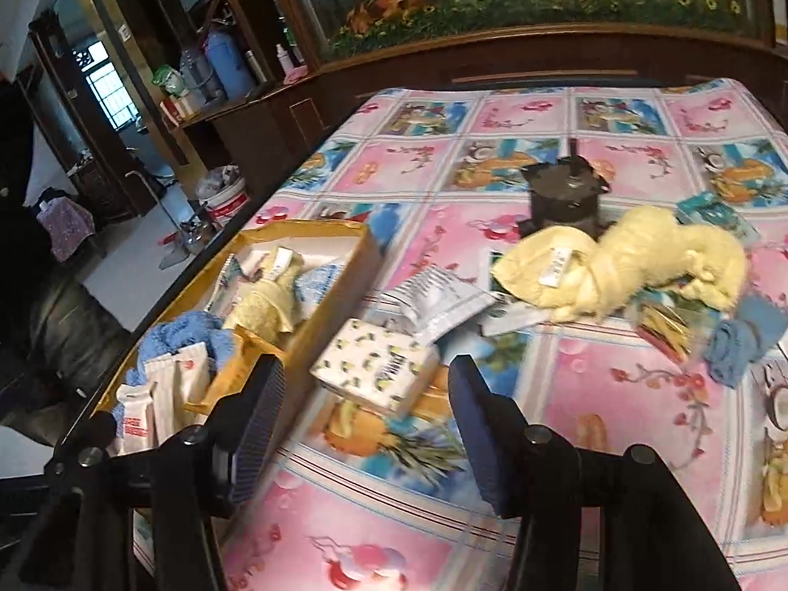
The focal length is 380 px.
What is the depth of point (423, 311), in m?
0.26
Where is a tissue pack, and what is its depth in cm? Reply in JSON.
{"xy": [376, 370], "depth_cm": 23.4}
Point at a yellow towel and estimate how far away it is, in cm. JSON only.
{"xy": [632, 267], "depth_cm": 19.7}
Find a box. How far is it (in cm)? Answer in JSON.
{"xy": [355, 255], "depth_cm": 30.2}
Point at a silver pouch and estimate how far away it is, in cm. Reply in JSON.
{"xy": [437, 307], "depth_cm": 24.7}
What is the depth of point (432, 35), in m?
1.15
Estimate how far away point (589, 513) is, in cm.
13.6
